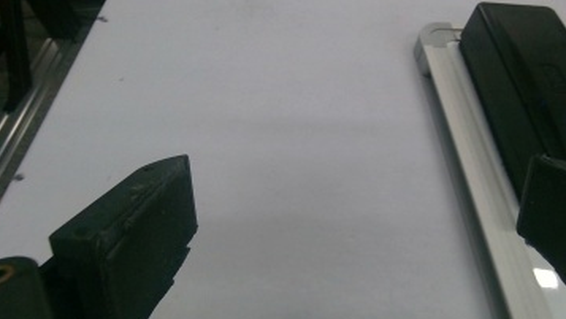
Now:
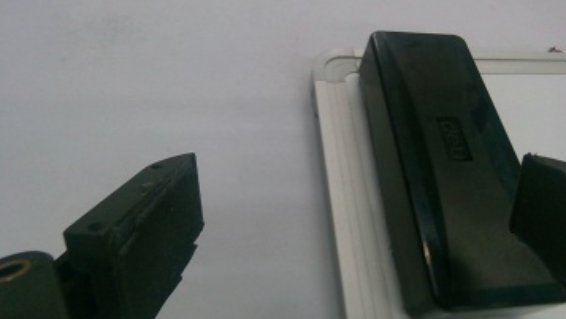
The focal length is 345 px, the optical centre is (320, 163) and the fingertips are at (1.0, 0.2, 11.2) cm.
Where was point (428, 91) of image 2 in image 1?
[530, 45]
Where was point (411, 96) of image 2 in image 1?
[517, 47]
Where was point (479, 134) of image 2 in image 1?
out of view
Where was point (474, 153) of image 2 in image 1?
out of view
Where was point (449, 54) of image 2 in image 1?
[543, 20]
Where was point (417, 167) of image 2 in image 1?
[530, 96]
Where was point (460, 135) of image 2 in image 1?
[561, 76]
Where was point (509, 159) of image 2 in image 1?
out of view
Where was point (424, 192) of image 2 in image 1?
[538, 114]
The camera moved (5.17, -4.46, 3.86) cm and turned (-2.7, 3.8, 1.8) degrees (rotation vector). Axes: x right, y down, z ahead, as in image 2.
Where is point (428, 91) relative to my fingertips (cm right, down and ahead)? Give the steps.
Match in image 1: (530, 45)
Lens distortion: small
Corrected for the turn = (530, 45) rotated by (2.7, -3.8, -1.8) degrees = (499, 25)
Disparity in x = 499 − 428 = 71 px
Pixels from centre = 499 − 320 = 179 px
Depth = (focal length × move right − pixels from centre × move ahead) ÷ disparity = (345 × 5.17 − 179 × 3.86) ÷ 71 = (1783.65 − 690.94) ÷ 71 = 1092.71 ÷ 71 = 15.4 cm
Right of the camera = (x − centre x) × depth ÷ focal length = (428 − 320) × 15.4 ÷ 345 = 4.8 cm
Down from the camera = (y − centre y) × depth ÷ focal length = (91 − 163) × 15.4 ÷ 345 = -3.2 cm
From the fingertips = (right, down, depth) − fingertips = (4.8, -3.2, 15.4) − (1.0, 0.2, 11.2) = (3.8, -3.4, 4.2) cm
If I closed now, would that point be between the fingertips? no
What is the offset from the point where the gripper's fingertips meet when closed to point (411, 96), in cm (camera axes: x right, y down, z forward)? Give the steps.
Match in image 1: (517, 47)
Lens distortion: small
Corrected for the turn = (517, 47) rotated by (2.7, -3.8, -1.8) degrees = (487, 27)
Disparity in x = 487 − 411 = 76 px
Pixels from centre = 487 − 320 = 167 px
Depth = (focal length × move right − pixels from centre × move ahead) ÷ disparity = (345 × 5.17 − 167 × 3.86) ÷ 76 = (1783.65 − 644.62) ÷ 76 = 1139.03 ÷ 76 = 15.0 cm
Right of the camera = (x − centre x) × depth ÷ focal length = (411 − 320) × 15.0 ÷ 345 = 4.0 cm
Down from the camera = (y − centre y) × depth ÷ focal length = (96 − 163) × 15.0 ÷ 345 = -2.9 cm
From the fingertips = (right, down, depth) − fingertips = (4.0, -2.9, 15.0) − (1.0, 0.2, 11.2) = (3.0, -3.1, 3.8) cm
If I closed now, would that point be between the fingertips? no
